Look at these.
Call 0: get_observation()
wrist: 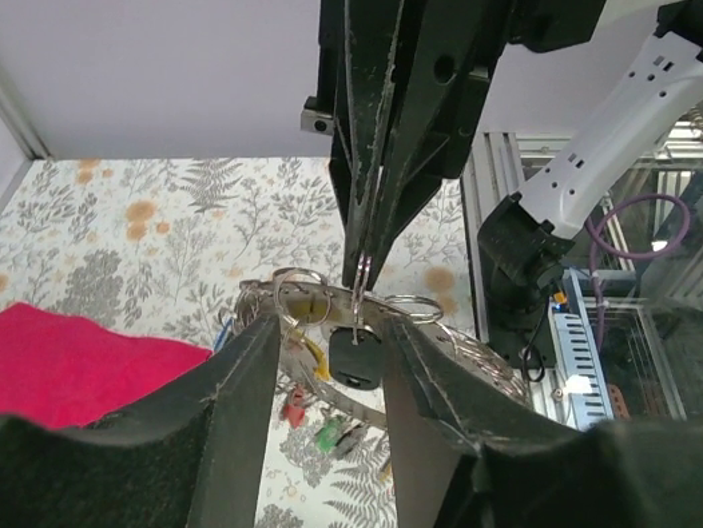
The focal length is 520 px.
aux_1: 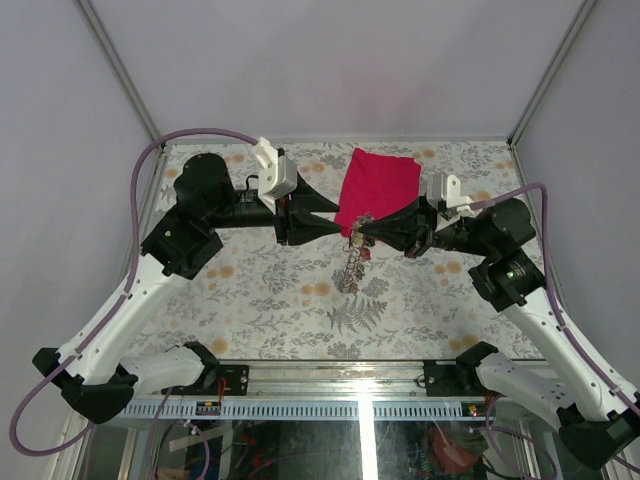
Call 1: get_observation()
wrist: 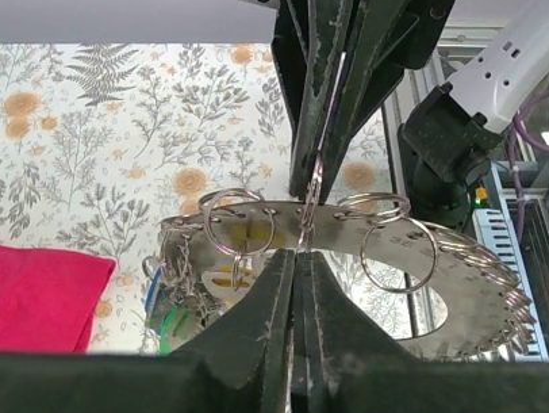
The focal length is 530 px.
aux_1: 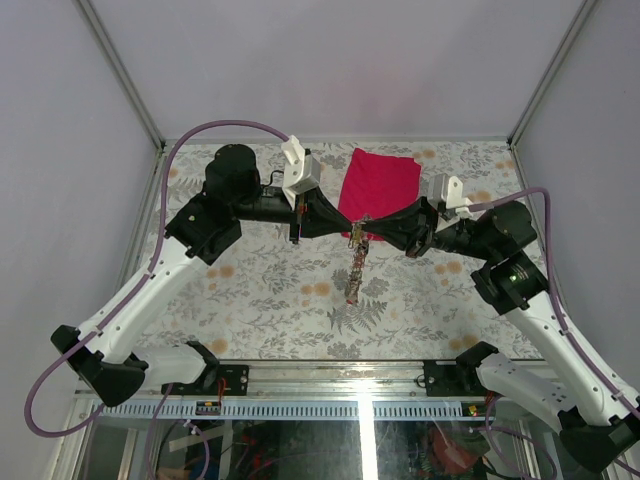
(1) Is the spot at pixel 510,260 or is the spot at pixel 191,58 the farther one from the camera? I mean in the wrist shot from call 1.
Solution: I'd go with the spot at pixel 191,58.
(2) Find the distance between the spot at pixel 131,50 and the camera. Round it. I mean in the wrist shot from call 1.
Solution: I'd estimate 76 centimetres.
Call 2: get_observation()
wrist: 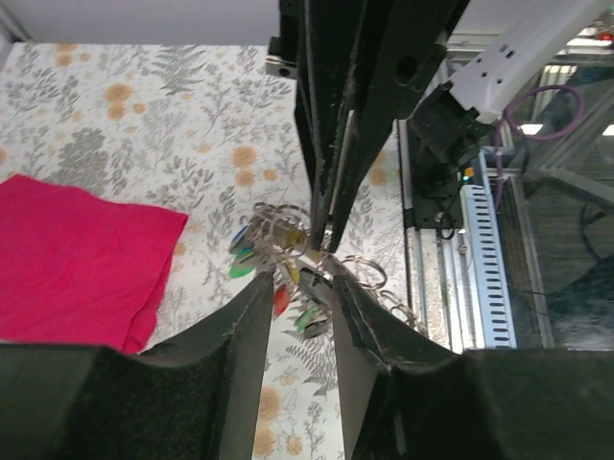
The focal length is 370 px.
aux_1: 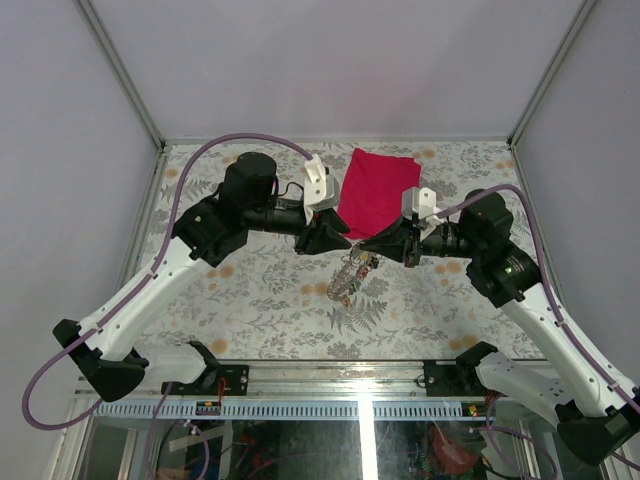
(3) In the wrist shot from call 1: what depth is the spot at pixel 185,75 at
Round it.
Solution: Around 73 centimetres.
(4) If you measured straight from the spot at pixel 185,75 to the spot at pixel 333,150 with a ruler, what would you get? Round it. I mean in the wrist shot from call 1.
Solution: Somewhere around 62 centimetres.
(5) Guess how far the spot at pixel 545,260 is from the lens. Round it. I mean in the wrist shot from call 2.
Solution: About 74 centimetres.
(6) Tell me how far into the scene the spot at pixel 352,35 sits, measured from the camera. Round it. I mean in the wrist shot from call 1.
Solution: It's 14 centimetres away.
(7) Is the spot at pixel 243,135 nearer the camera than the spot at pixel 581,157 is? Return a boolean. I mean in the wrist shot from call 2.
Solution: True
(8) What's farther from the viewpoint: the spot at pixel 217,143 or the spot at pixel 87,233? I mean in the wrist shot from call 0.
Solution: The spot at pixel 217,143 is further.
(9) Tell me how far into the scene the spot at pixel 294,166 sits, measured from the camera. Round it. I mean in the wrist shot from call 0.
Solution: Estimated at 82 centimetres.
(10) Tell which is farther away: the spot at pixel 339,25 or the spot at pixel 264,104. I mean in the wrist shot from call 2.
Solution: The spot at pixel 264,104 lies farther out.
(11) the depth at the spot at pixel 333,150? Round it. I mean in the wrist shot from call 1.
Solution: Maybe 15 centimetres.
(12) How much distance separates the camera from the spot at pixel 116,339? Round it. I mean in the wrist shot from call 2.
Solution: It's 46 centimetres away.
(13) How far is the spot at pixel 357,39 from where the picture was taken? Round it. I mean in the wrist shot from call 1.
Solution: 14 centimetres or so.
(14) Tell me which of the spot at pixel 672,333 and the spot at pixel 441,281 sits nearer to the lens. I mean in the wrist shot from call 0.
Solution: The spot at pixel 441,281 sits closer.
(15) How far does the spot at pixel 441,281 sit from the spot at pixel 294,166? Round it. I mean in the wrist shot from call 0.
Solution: roughly 31 centimetres
